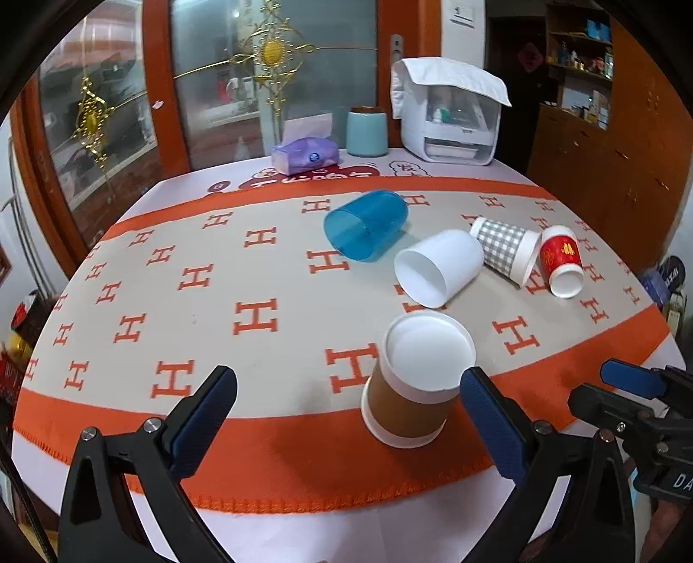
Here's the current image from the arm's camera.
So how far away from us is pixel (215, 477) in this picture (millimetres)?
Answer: roughly 147 millimetres
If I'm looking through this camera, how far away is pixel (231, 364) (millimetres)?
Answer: roughly 219 millimetres
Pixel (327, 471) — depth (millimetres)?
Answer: roughly 157 millimetres
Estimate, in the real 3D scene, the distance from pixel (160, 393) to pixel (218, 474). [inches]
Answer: roughly 3.9 inches
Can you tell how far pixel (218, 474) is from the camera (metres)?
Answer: roughly 0.149 metres
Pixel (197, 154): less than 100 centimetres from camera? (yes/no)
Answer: yes
